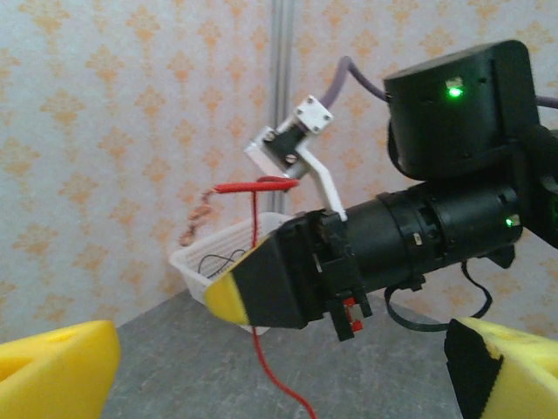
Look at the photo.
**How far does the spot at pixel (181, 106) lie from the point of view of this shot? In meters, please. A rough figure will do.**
Approximately 0.65 m.

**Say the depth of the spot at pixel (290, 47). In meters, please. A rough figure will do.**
Approximately 0.80 m.

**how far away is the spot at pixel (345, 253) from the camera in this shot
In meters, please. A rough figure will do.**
Approximately 0.18 m.

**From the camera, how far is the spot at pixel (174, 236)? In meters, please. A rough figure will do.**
Approximately 0.72 m.

